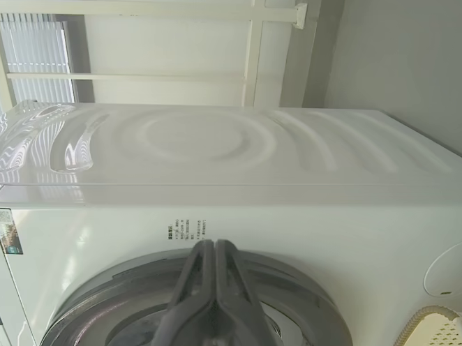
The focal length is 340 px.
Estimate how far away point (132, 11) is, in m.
1.120
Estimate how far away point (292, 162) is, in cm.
52.7
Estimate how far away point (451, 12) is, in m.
0.607
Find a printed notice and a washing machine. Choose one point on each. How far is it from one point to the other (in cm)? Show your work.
Printed notice: pixel (185, 228), depth ≈ 42.3 cm
Washing machine: pixel (58, 214), depth ≈ 40.9 cm
Difference in the image plane ≈ 15.3 cm
Depth difference = 42.3 - 40.9 = 1.4 cm
Straight-line distance = √(difference in the image plane² + depth difference²) = √(15.3² + 1.4²) = 15.4 cm
